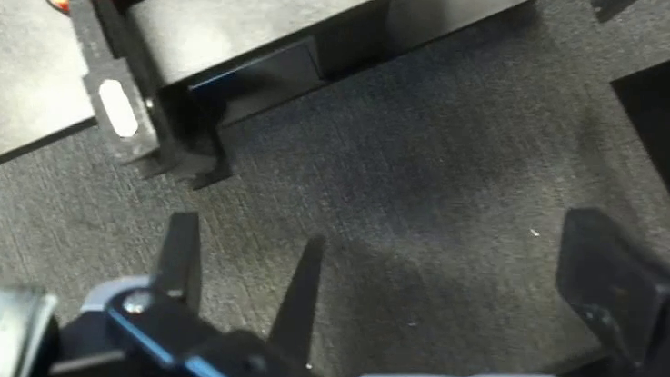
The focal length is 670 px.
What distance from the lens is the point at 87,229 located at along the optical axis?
107.1 centimetres

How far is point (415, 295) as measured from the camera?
1036 millimetres

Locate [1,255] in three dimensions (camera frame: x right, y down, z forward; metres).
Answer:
(-0.557, 0.113, 1.071)

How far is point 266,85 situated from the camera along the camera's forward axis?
3.115 feet

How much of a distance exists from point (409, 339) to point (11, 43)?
2.825ft

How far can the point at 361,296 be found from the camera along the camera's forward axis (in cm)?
104.1

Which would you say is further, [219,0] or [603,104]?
[603,104]

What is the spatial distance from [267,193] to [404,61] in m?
0.293

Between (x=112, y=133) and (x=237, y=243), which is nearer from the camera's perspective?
(x=112, y=133)

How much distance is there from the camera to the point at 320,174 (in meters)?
1.043

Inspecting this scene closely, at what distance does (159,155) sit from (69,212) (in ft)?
3.037

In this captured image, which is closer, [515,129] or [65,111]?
[65,111]

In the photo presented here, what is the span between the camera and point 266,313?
1.053 meters

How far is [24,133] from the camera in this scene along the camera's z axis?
0.265 m

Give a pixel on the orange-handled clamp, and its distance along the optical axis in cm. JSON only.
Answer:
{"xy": [99, 50], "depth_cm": 22.0}

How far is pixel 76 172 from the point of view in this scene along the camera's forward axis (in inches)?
42.13

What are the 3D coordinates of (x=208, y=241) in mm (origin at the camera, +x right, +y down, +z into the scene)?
(-203, 85, 1057)

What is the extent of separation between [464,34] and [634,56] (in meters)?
0.243
